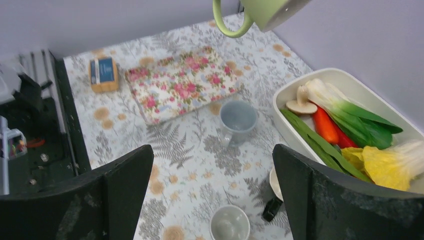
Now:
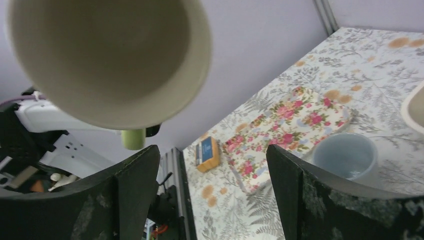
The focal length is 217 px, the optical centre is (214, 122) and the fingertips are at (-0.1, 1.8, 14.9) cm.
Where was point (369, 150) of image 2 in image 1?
[253, 117]
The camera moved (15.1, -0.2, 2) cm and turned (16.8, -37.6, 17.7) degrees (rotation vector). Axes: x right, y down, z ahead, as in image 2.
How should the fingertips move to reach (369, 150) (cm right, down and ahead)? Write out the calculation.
Match in image 1: (253, 117)
Lens distortion: small
Corrected for the turn = (253, 117) rotated by (-16.8, 37.6, -17.7) degrees = (464, 148)
Parallax in x = 464 - 369 = 95 px
Pixels from centre = 464 - 214 = 250 px
Depth = (focal length · move right - pixels from centre · move ahead) / parallax = (217 · 15.1 - 250 · 2) / 95 = (3276.7 - 500) / 95 = 2776.7 / 95 = 29.2 cm
Right of the camera ≈ 21.1 cm
Down from the camera ≈ 3.9 cm
From the fingertips = (right, down, depth) - fingertips = (21.1, 3.9, 29.2) - (-0.1, 1.8, 14.9) = (21.2, 2.1, 14.3) cm
Between the fingers? no
